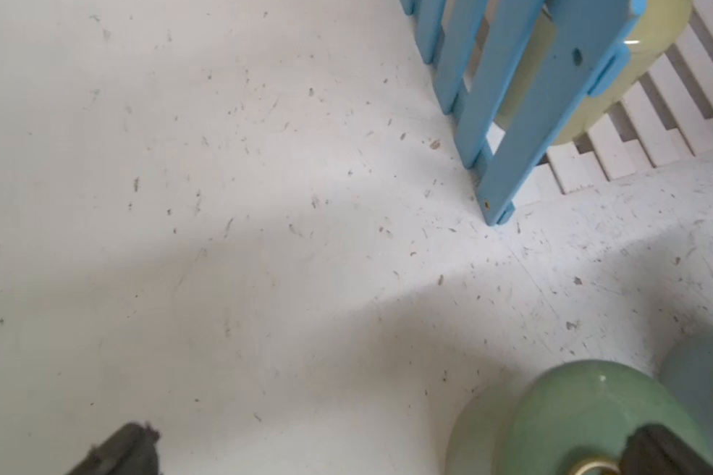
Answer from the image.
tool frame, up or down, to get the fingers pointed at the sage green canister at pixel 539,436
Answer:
Down.
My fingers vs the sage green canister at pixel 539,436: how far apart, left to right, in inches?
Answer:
Right by 1.8 in.
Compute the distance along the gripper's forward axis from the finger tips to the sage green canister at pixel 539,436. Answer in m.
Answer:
0.039 m.
